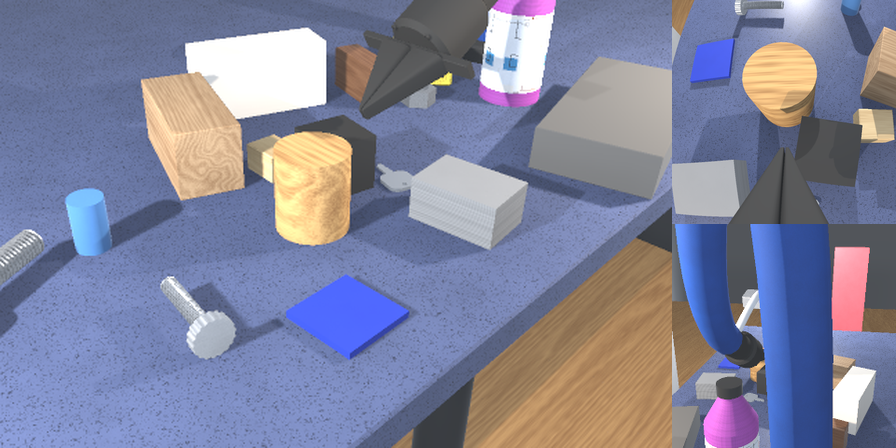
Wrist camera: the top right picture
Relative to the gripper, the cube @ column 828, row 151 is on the right.
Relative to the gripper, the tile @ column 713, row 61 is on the left.
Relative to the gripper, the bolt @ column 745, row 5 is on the left.
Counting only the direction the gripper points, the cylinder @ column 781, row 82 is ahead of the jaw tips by 4.6 centimetres.
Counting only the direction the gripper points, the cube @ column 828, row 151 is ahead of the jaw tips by 1.4 centimetres.
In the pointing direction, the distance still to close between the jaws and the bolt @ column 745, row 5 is 19.6 centimetres.
